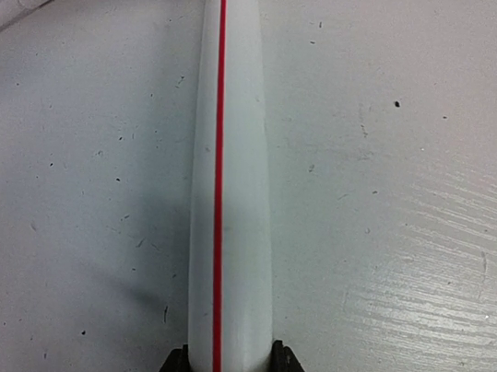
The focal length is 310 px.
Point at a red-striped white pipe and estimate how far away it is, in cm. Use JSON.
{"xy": [230, 334], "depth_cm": 8.7}
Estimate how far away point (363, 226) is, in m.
0.101
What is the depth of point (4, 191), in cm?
16.1
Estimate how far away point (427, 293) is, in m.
0.088
